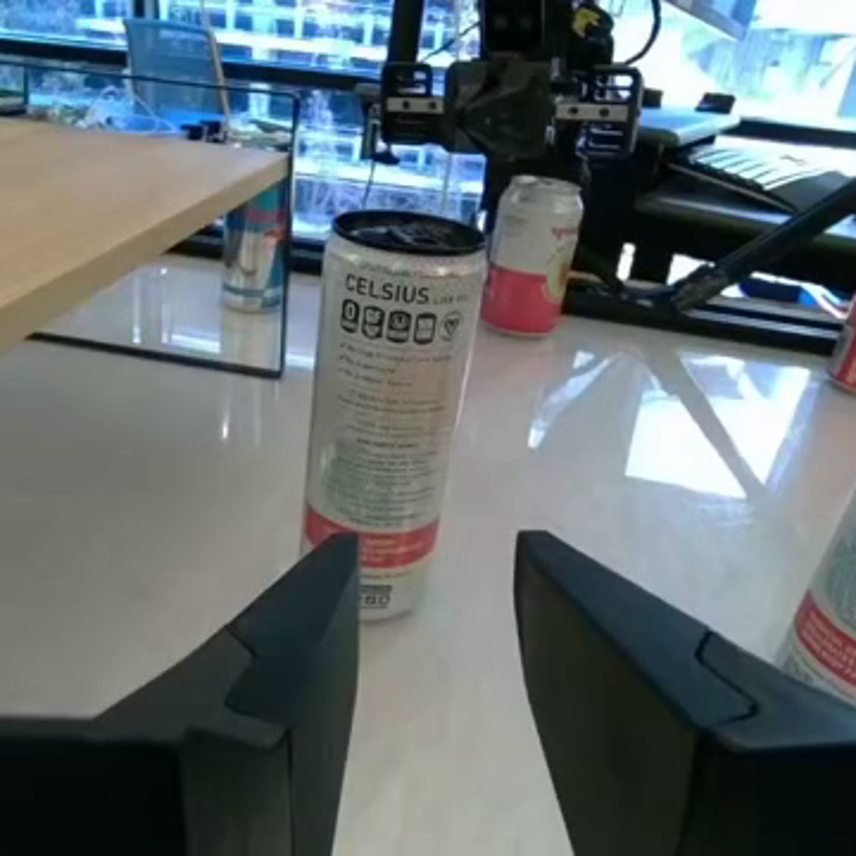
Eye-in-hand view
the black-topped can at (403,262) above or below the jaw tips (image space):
above
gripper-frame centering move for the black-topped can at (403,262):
right by 0.8 cm and up by 2.3 cm
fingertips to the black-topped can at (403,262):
15.6 cm
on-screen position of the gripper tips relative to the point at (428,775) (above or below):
above
